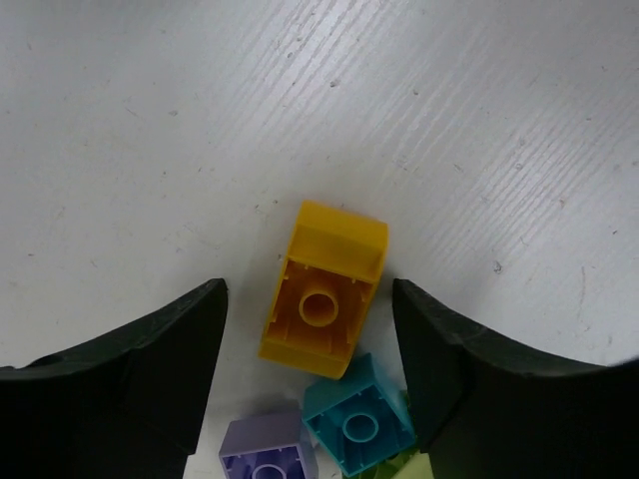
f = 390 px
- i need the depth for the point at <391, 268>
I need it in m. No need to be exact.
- Approximately 0.15 m
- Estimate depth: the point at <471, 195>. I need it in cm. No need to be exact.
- Approximately 14 cm
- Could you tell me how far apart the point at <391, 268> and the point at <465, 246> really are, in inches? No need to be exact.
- Approximately 1 in
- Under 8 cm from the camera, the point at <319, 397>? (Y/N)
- N
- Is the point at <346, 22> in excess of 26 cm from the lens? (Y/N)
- N
